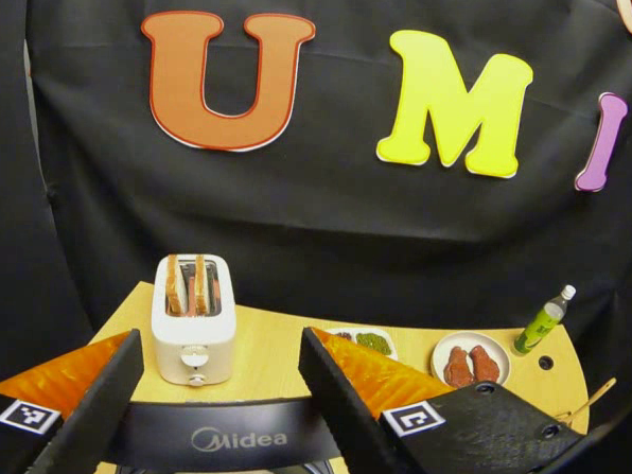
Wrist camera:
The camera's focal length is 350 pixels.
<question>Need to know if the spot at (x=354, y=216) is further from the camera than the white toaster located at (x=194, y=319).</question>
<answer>Yes</answer>
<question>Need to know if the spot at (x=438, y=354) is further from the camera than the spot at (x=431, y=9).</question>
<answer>Yes</answer>
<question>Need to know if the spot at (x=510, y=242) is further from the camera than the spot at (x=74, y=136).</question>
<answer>Yes</answer>
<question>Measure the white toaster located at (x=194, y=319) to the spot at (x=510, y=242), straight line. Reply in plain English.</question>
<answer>A string stretched from the white toaster located at (x=194, y=319) to the spot at (x=510, y=242) would measure 0.709 meters.</answer>
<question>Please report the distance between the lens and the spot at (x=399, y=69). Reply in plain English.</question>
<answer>The spot at (x=399, y=69) sits 0.536 meters from the camera.</answer>
